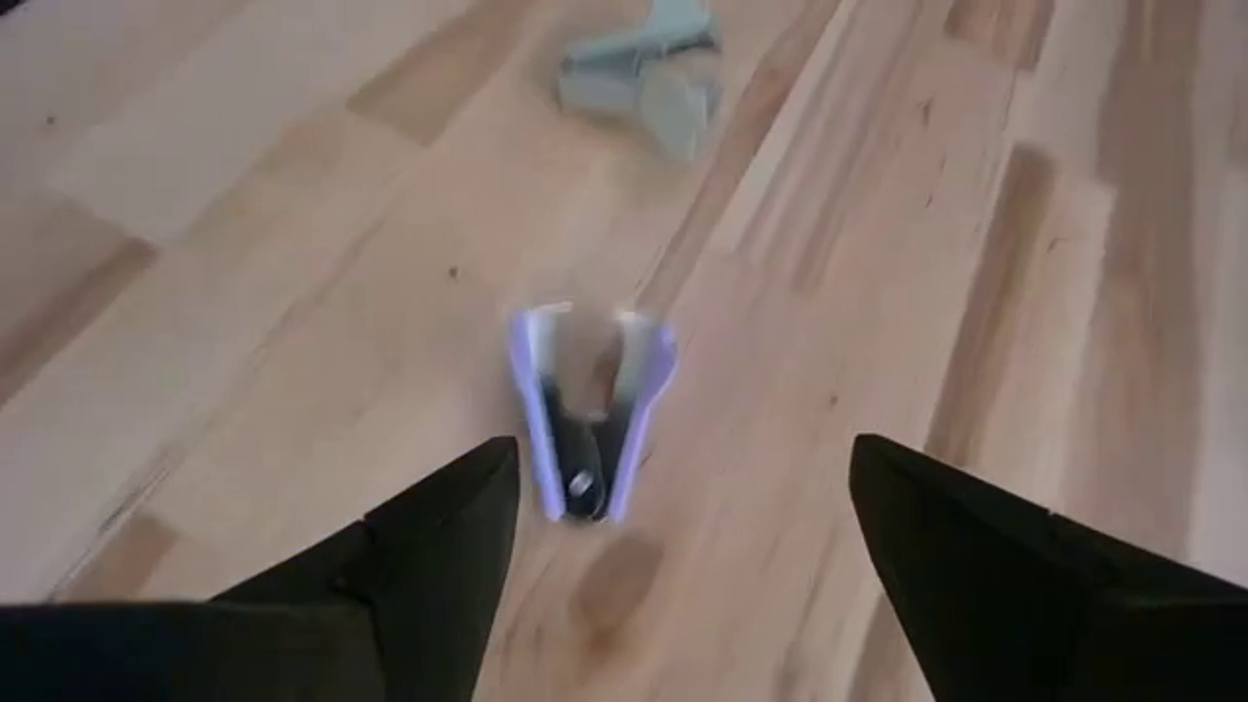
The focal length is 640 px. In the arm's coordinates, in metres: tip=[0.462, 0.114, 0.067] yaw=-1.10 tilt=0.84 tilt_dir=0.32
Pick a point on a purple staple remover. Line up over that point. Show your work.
Purple staple remover: at (580, 468)
Going straight down, the gripper lands at: (635, 531)
Offset right in the image ≈ -0.017 m
Offset up in the image ≈ 0.013 m
Image right, in the arm's axes = (cos(yaw), sin(yaw)) = (cos(-1.10), sin(-1.10)) = (0.454, -0.891)
Image up, in the arm's axes = (-sin(yaw), cos(yaw)) = (0.891, 0.454)
Move = offset right * image right + offset up * image up = -0.017 * (0.454, -0.891) + 0.013 * (0.891, 0.454) = (0.004, 0.021) m
Goal = tip + move = (0.462, 0.114) + (0.004, 0.021) = (0.466, 0.135) m
Length of the move = sqrt(0.004^2 + 0.021^2) = 0.021 m
Already lined up (within 0.02 m)? 0.021 >= 0.02, so no
